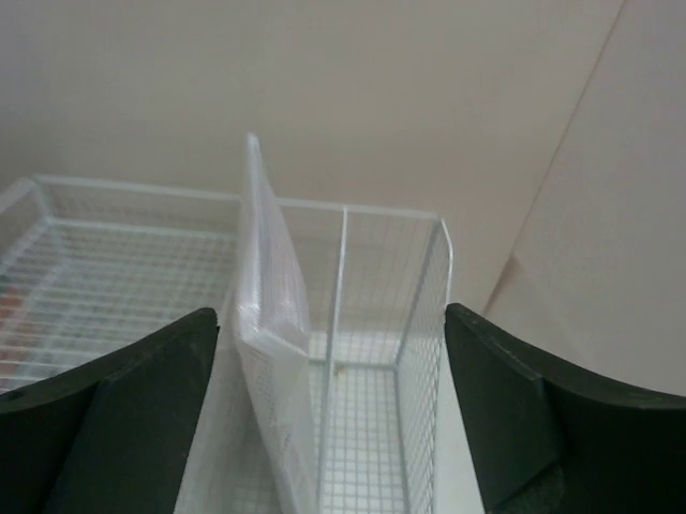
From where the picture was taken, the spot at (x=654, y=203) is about 36.7 centimetres away.
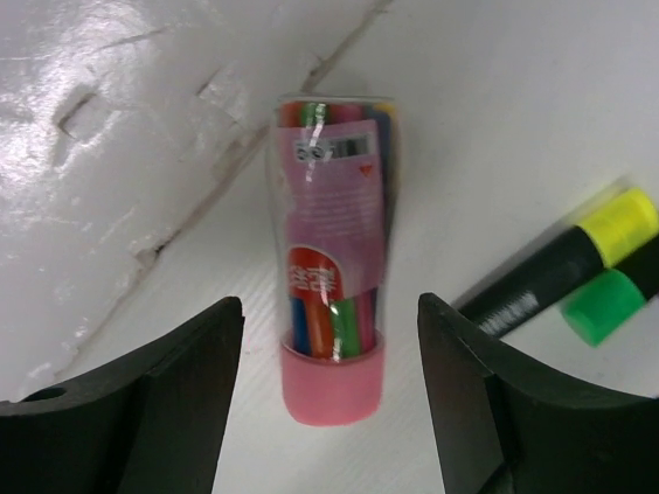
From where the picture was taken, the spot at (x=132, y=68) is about 16.7 centimetres away.
